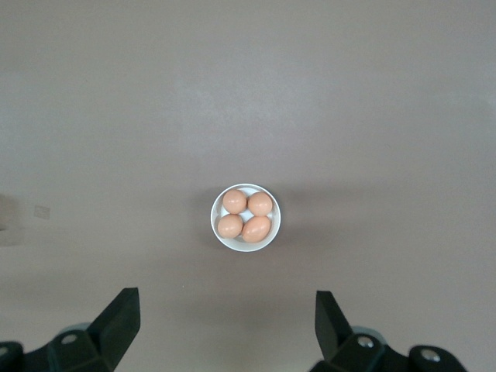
- the egg at 257,228 span across: 4.6 centimeters
- camera-to-egg at 257,228 distance: 50.6 centimeters
